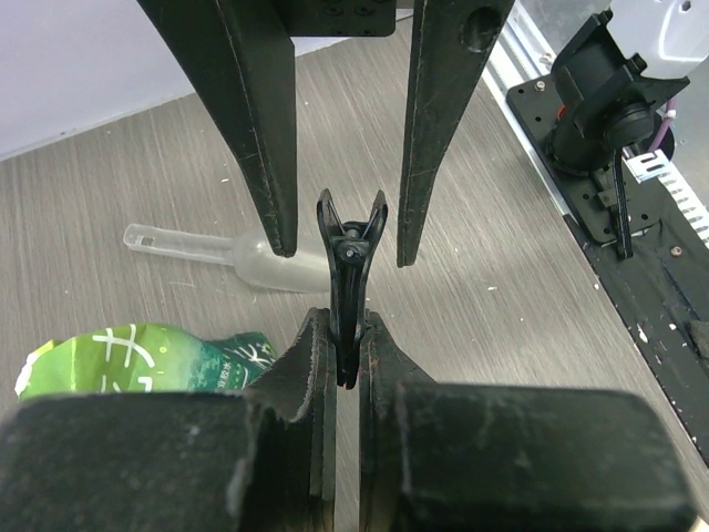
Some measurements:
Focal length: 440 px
**If the gripper's fingertips are the origin and the axes are the camera's (x right, y up, z forward), what are the black plastic clip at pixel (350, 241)'s coordinates in mm?**
[2, 27, -5]

